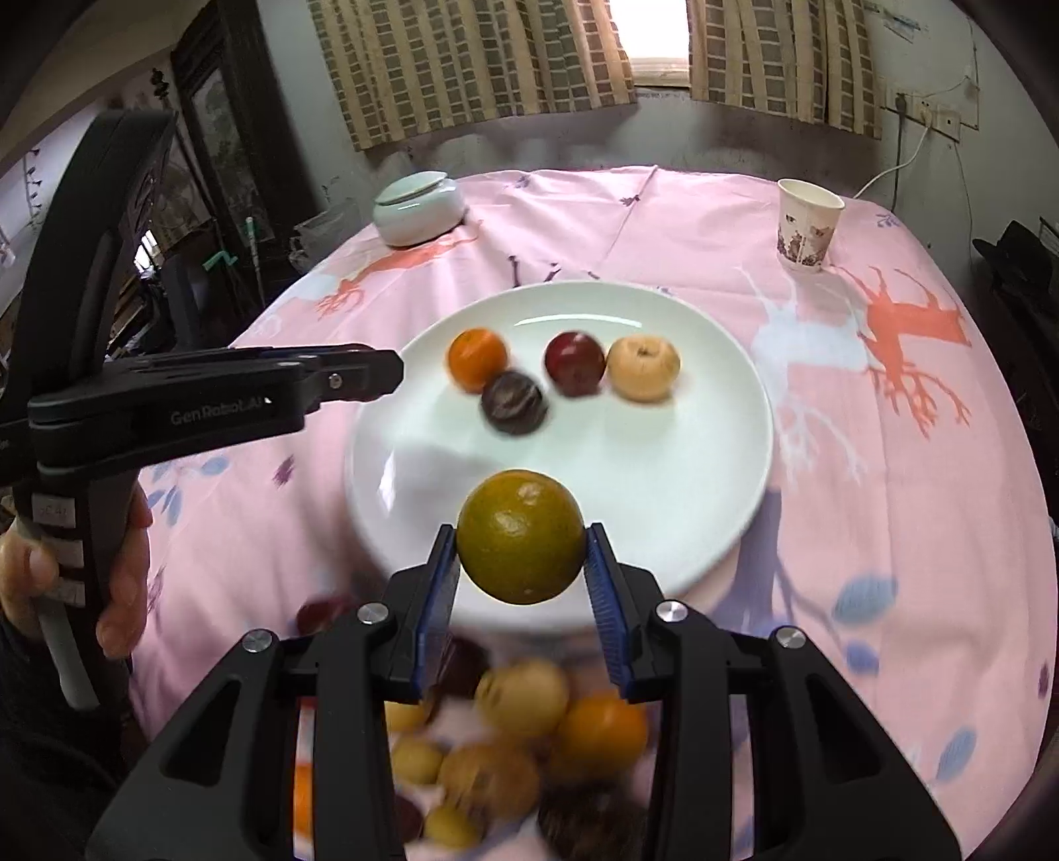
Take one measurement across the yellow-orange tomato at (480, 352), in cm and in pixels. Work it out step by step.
Actual size ~ 4.3 cm
Edge pixels: (453, 379), (499, 335)
Apparent size = sqrt((499 - 453)**2 + (379 - 335)**2) = 64 px
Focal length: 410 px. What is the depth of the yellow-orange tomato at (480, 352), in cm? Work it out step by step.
Distance from the camera = focal length * actual size / apparent size = 410 * 4.3 / 64 = 27.5 cm
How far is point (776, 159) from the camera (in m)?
0.72
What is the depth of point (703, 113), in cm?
71.5
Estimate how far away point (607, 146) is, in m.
0.90
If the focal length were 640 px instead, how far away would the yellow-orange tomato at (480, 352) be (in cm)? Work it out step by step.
Distance from the camera = focal length * actual size / apparent size = 640 * 4.3 / 64 = 43.0 cm
